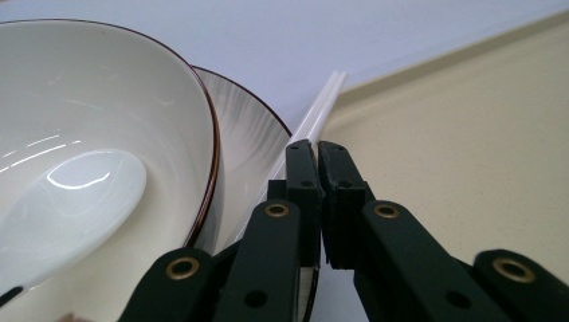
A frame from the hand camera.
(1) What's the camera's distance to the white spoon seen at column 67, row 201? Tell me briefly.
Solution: It's roughly 5.2 inches from the lens.
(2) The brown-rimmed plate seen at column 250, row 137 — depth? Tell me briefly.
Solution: About 5.5 inches from the camera.
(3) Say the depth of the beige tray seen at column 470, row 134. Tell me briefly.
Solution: I'd estimate 6.4 inches.
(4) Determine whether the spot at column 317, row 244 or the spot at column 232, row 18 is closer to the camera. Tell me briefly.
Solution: The spot at column 317, row 244 is in front.
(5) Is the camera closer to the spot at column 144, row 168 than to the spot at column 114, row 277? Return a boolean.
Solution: false
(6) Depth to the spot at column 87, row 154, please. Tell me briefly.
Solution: Close to 5.7 inches.
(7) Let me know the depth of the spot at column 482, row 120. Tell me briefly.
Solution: 6.7 inches.
